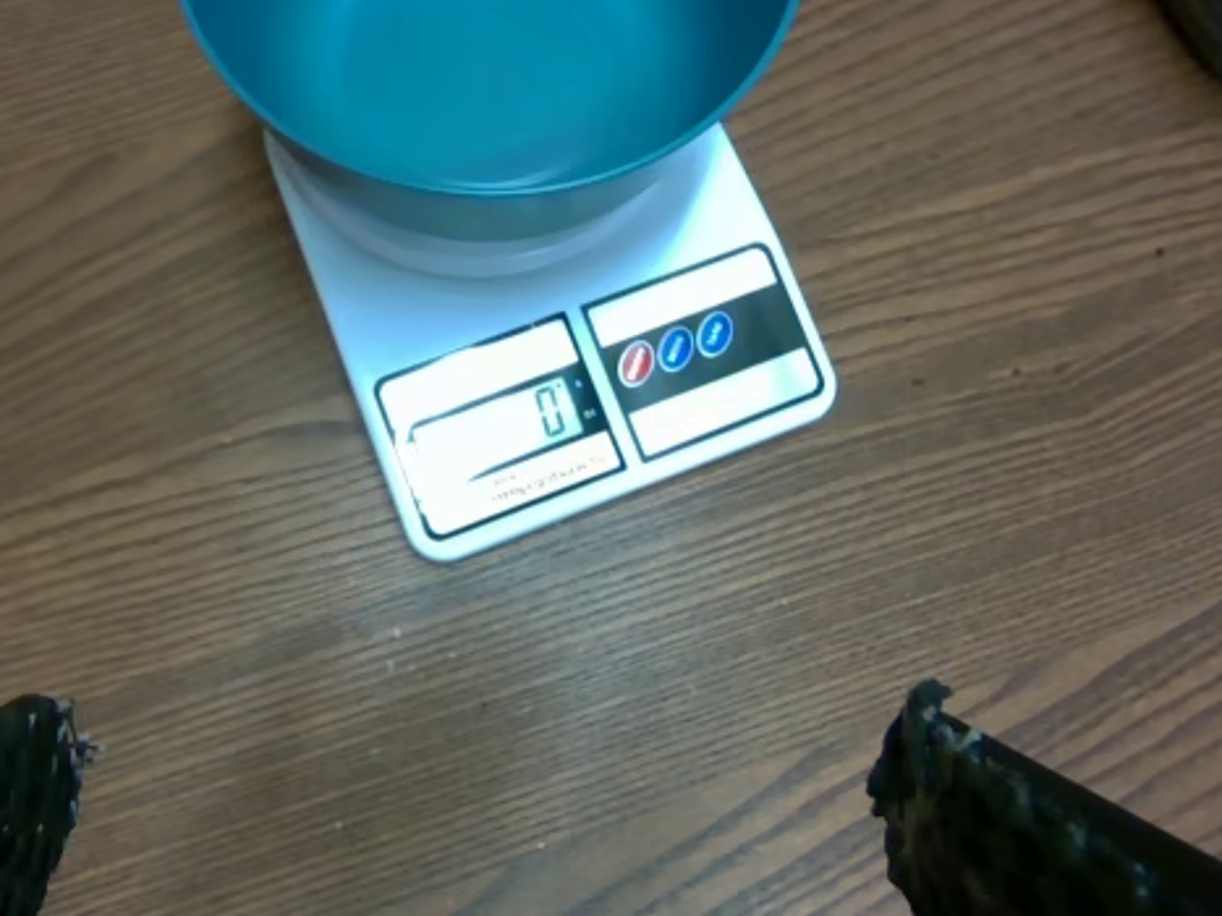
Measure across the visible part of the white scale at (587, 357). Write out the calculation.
Real span ≈ 15.2 cm
Edges: (340, 357), (760, 202)
Apparent span = sqrt((760 - 340)^2 + (357 - 202)^2) = 448 px
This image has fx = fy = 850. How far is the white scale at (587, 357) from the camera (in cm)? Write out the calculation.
Depth = focal length * real span / apparent span = 850 * 15.2 / 448 = 28.8 cm
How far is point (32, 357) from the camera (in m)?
0.30
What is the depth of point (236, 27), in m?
0.24
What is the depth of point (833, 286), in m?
0.31
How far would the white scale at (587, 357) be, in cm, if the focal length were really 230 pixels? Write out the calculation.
Depth = focal length * real span / apparent span = 230 * 15.2 / 448 = 7.8 cm
